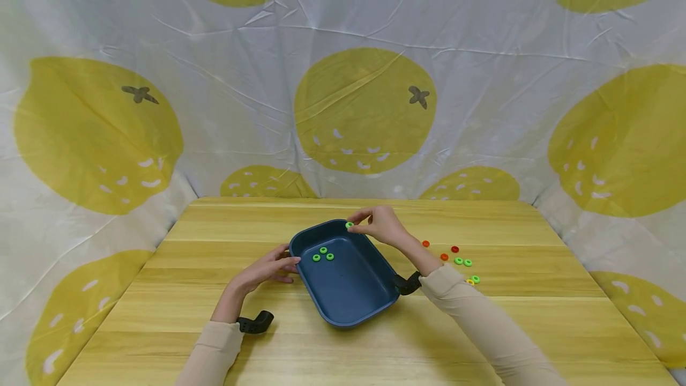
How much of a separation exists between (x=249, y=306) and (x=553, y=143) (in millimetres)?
794

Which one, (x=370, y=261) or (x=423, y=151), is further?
(x=423, y=151)

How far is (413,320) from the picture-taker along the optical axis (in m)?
0.491

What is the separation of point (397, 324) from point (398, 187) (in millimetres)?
387

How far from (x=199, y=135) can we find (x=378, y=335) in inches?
24.83

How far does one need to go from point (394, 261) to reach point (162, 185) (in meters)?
0.596

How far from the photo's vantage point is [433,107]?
568 millimetres

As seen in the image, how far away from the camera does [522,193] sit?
2.401 ft

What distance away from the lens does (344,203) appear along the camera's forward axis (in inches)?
29.88

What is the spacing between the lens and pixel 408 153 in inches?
25.61

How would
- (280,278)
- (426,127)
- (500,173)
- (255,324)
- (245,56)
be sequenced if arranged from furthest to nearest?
(500,173), (426,127), (280,278), (245,56), (255,324)

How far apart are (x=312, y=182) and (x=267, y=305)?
0.361 m

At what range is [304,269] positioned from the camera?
1.851ft

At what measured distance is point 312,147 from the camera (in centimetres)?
62.7

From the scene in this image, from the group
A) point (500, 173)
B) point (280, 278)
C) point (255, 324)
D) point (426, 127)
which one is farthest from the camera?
point (500, 173)

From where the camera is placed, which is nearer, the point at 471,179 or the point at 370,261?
the point at 370,261

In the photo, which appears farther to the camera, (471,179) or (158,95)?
(471,179)

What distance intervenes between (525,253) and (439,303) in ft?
1.207

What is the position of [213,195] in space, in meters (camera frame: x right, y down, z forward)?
(-0.405, 0.006, 0.749)

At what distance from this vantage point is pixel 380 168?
679 millimetres

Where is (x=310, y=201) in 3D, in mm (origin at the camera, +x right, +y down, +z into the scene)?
(-119, 28, 751)

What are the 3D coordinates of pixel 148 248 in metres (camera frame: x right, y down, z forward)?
(-0.465, 0.140, 0.583)

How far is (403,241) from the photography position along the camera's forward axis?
41.5 cm
